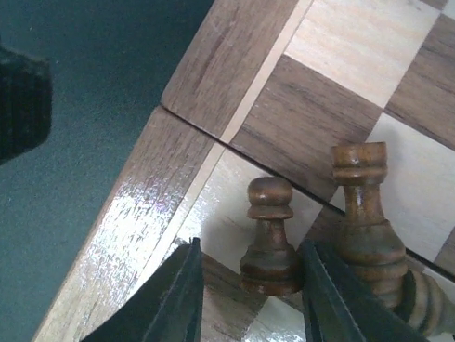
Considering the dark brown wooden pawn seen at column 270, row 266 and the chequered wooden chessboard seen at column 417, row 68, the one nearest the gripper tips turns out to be the dark brown wooden pawn.
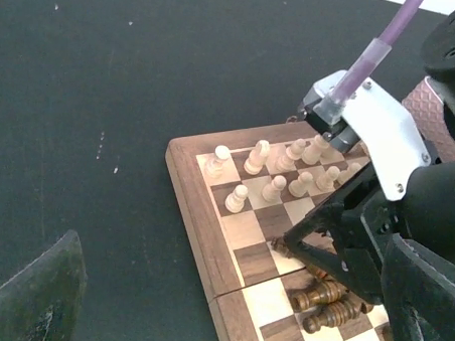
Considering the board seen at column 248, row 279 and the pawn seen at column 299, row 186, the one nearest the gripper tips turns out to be the board.
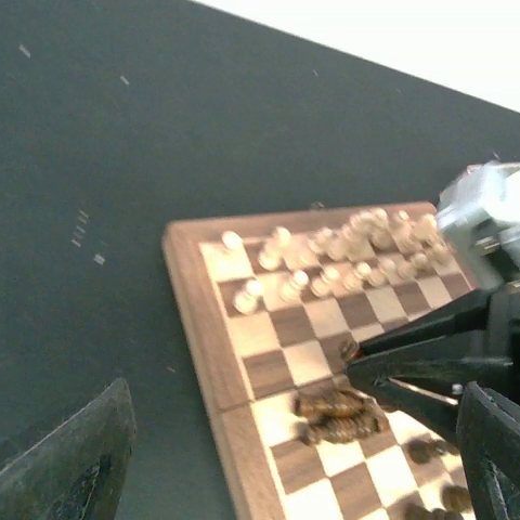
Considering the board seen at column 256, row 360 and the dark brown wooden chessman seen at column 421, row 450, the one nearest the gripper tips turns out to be the board.
